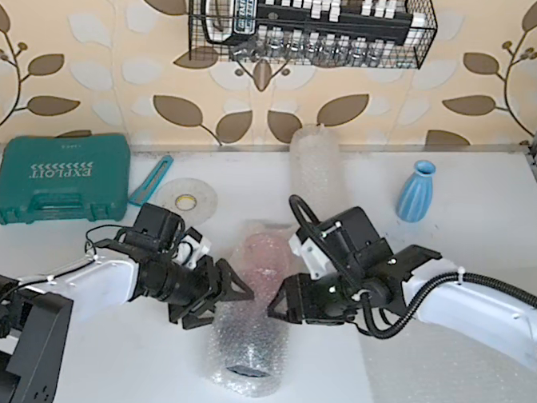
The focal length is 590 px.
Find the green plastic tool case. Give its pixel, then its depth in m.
(86, 174), 1.119 m
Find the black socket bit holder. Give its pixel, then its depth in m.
(236, 7), 0.858 m
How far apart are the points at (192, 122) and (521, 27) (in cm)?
63.4
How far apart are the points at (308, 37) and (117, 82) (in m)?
0.42
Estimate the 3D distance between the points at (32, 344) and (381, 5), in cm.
64.4
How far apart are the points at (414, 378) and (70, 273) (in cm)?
58.1
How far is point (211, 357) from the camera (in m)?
0.87
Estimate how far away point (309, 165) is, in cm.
110.7
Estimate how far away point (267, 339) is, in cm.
84.8
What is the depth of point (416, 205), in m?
1.06
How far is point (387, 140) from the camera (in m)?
1.25
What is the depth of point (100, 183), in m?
1.12
